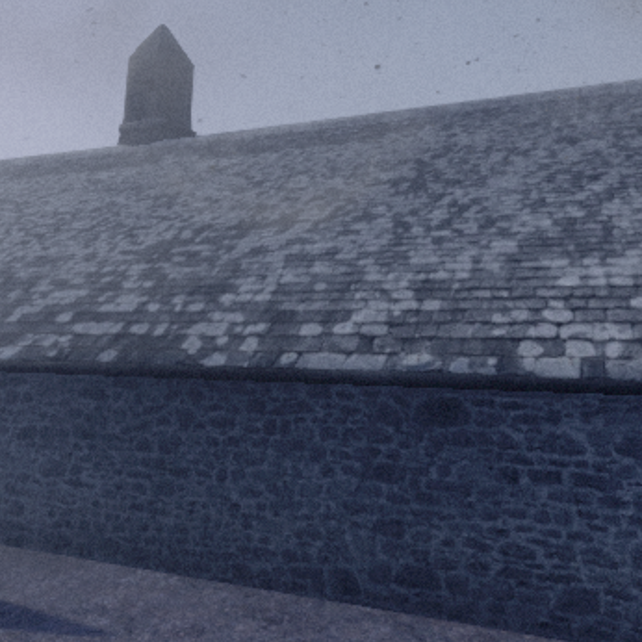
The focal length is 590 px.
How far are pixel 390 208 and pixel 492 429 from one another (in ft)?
16.7

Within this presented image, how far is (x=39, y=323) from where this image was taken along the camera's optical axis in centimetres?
1145

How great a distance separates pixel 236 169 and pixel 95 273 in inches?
181

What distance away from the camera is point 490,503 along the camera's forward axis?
7.37 m

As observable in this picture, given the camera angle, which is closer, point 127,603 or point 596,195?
point 127,603

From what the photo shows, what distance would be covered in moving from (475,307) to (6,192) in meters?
16.0

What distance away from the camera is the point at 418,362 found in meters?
7.74

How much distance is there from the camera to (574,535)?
6.94 metres

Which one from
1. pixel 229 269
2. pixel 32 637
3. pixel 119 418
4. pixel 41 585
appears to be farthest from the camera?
pixel 229 269

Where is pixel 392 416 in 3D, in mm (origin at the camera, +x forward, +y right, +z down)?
(7937, 967, 1194)

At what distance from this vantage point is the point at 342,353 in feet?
27.4

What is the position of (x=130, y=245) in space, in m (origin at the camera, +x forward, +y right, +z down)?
(13.12, -3.99, -1.69)

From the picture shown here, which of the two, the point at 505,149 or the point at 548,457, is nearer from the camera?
the point at 548,457

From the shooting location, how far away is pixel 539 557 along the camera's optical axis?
7119 mm

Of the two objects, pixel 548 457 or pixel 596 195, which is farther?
pixel 596 195

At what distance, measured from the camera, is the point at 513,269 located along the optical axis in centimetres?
854

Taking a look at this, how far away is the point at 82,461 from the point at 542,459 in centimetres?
703

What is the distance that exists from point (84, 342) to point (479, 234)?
6.78 metres

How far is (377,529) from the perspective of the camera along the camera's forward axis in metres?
8.01

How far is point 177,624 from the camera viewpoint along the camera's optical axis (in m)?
7.84

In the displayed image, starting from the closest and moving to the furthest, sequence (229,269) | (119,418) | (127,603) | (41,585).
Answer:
(127,603) < (41,585) < (119,418) < (229,269)

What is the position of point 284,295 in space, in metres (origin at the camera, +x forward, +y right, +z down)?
(9.81, -0.55, -0.46)

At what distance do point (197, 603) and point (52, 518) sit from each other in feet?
11.0
